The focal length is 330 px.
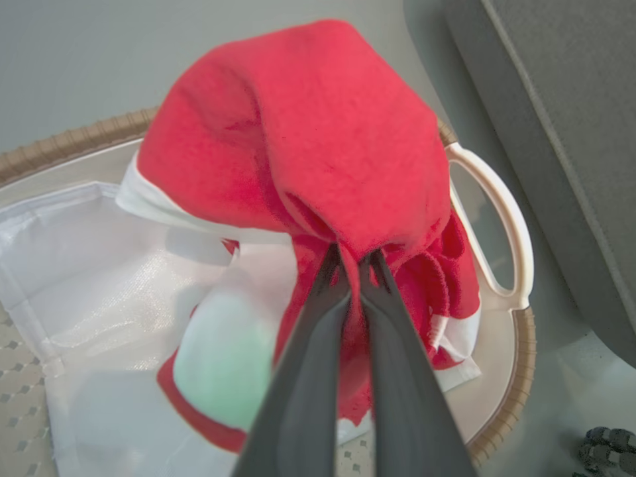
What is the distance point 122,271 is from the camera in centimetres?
21.7

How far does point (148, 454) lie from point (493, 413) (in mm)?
210

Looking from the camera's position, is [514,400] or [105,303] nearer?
[514,400]

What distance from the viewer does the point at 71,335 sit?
20.8 centimetres

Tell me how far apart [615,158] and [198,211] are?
312 millimetres

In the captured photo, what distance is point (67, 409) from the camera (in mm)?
194

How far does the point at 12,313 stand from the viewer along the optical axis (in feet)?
0.584

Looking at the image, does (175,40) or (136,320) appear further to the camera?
(175,40)

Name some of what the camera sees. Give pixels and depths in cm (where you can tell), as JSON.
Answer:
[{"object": "red clothing", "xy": [305, 133]}, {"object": "basket", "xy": [523, 370], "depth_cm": 18.8}]

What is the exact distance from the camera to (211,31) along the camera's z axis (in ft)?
1.091

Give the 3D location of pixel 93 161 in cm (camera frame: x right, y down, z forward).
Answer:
(-11.0, -3.8, 16.4)

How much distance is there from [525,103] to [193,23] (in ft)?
1.126

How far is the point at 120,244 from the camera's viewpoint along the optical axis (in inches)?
8.16

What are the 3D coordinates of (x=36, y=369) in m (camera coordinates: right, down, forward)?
(-0.160, 0.074, 0.191)

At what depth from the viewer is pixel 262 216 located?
0.370ft

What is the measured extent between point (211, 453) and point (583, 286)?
1.219 feet

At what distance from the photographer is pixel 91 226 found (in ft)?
0.621

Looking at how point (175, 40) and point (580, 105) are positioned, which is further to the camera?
point (175, 40)
